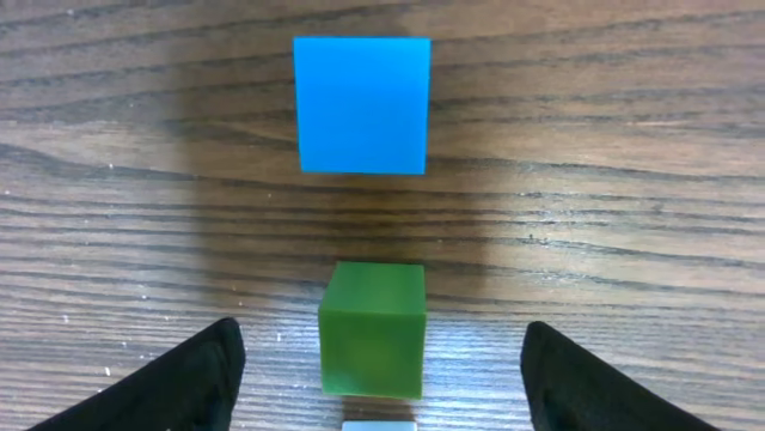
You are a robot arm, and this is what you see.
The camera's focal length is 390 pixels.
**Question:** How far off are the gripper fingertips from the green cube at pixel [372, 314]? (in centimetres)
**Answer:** Roughly 1.1 centimetres.

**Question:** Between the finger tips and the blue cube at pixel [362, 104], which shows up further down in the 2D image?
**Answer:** The finger tips.

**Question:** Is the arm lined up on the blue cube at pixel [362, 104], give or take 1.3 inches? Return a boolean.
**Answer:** False

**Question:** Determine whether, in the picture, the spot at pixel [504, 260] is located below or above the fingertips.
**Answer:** Above.

